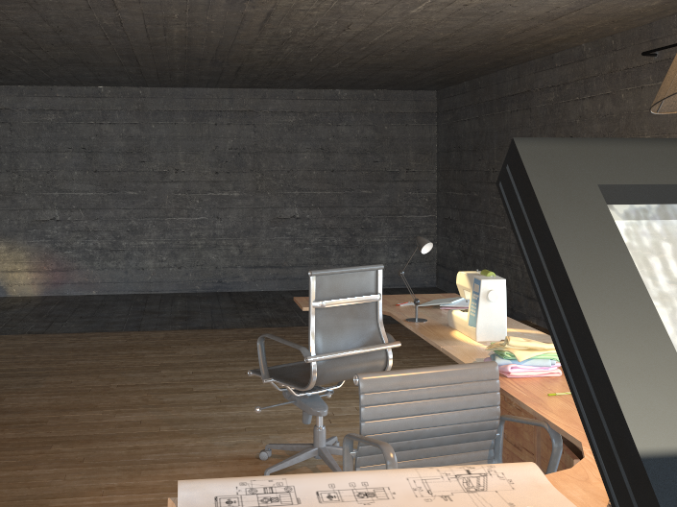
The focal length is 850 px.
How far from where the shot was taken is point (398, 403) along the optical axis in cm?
258

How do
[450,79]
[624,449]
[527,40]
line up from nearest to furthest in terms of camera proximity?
[624,449] → [527,40] → [450,79]

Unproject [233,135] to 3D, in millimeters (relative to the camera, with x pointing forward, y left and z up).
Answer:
(10672, 1333, 1497)

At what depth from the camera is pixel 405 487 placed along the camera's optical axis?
1.97 m

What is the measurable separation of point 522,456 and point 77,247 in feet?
26.8

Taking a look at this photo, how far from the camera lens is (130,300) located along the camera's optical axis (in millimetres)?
10128

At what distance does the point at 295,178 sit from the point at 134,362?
4.83 meters

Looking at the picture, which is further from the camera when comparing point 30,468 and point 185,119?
point 185,119

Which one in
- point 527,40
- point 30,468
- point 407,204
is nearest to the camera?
point 30,468

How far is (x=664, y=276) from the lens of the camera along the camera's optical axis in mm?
18186

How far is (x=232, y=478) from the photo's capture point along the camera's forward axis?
1.98 m

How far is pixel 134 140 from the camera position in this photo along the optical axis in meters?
10.5

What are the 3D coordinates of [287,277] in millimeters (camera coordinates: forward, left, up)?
(10976, 659, -311)

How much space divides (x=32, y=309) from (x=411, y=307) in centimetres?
618

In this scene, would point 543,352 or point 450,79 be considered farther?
point 450,79

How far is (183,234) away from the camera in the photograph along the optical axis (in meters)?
10.7

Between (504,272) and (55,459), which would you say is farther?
(504,272)

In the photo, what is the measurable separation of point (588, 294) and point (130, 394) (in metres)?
5.63

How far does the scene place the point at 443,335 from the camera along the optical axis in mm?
3780

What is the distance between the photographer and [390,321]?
8794 mm

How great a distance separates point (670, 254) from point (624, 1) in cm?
1424

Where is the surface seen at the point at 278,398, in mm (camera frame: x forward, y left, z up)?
(5511, 390, -927)

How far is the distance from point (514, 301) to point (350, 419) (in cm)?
405
